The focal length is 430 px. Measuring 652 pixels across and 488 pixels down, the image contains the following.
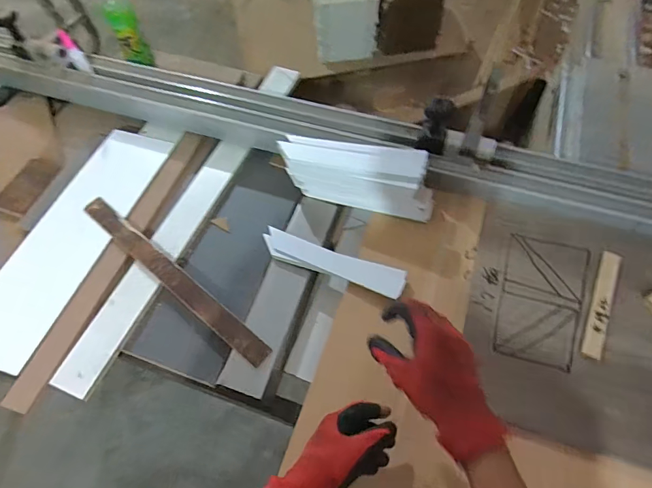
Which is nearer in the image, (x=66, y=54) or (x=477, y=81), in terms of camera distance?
(x=66, y=54)

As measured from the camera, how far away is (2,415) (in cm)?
135.4

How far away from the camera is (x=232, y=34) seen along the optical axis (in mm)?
2262

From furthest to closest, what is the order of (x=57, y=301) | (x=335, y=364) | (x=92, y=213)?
(x=92, y=213) → (x=57, y=301) → (x=335, y=364)

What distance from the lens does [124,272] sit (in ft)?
2.397

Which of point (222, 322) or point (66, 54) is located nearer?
point (222, 322)

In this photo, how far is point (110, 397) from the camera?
1.324 m

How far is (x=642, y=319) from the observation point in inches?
23.29

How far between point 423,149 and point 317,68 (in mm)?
1595

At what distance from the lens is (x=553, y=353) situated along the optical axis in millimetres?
592

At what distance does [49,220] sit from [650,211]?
102.4cm

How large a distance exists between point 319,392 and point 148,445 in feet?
3.581

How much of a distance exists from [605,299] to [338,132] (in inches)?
20.77

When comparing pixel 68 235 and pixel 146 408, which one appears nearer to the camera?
pixel 68 235

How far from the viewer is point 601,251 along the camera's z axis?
656 mm

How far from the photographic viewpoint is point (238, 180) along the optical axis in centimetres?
82.8

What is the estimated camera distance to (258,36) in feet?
7.017

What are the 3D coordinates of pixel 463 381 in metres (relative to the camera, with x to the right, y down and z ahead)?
(0.136, 0.137, 0.422)

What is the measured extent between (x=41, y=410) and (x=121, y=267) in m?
0.933

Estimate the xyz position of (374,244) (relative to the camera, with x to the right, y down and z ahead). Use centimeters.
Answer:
(8.2, 0.2, 71.8)

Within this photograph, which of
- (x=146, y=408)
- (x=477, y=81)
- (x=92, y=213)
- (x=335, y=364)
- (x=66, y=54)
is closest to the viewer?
(x=335, y=364)

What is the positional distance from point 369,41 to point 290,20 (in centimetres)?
39.2

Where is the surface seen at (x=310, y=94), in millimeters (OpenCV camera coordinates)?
(-66, -644, 1828)
